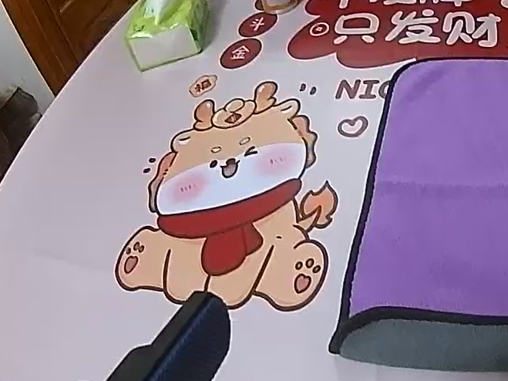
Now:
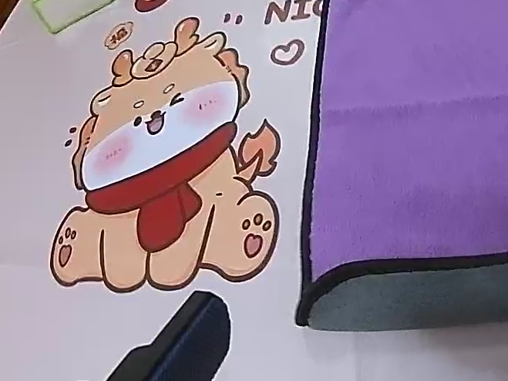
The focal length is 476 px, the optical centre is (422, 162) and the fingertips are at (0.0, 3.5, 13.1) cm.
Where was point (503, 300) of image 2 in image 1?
out of view
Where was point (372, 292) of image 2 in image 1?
[399, 333]
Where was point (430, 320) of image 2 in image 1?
[446, 363]
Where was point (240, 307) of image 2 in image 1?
[282, 332]
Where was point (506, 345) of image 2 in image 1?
out of view
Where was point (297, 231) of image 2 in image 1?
[342, 277]
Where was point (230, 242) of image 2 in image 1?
[283, 278]
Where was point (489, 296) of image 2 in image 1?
[500, 350]
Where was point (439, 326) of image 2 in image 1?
[453, 370]
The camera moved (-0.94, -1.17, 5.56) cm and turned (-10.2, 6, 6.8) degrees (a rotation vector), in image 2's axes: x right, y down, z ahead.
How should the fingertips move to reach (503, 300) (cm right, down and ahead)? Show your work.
Match in image 1: out of view, so can't triangulate
Depth ≈ 27.0 cm
Right of the camera ≈ 4.8 cm
Down from the camera ≈ 8.1 cm
From the fingertips = (right, down, depth) - fingertips = (4.8, 8.1, 27.0) - (0.0, 3.5, 13.1) = (4.8, 4.6, 13.9) cm
Between the fingers? no
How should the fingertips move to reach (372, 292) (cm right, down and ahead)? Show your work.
Match in image 1: (399, 333)
Lens distortion: too large to triangulate
Depth ≈ 26.7 cm
Right of the camera ≈ -2.9 cm
Down from the camera ≈ 7.5 cm
From the fingertips = (right, down, depth) - fingertips = (-2.9, 7.5, 26.7) - (0.0, 3.5, 13.1) = (-2.9, 4.0, 13.6) cm
Between the fingers? no
